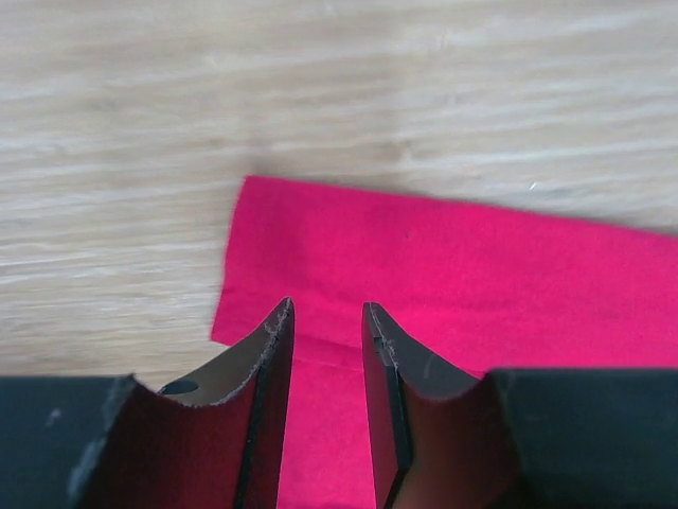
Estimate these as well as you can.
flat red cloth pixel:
(457, 270)
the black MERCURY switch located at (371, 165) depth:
can't see any black MERCURY switch
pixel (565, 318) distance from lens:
0.237 meters
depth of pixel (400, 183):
0.232 meters
